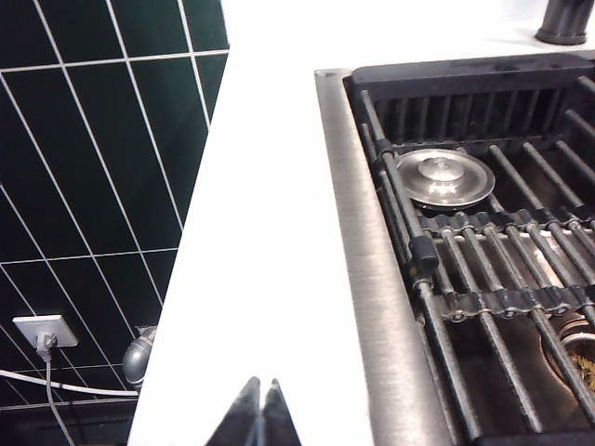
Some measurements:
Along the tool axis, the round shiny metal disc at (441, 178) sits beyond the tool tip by 256 millimeters.
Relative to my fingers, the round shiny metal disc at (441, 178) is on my right.
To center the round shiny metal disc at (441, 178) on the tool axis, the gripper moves 117 millimeters right and 55 millimeters down.
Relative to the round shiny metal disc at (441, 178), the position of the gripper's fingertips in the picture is lower.
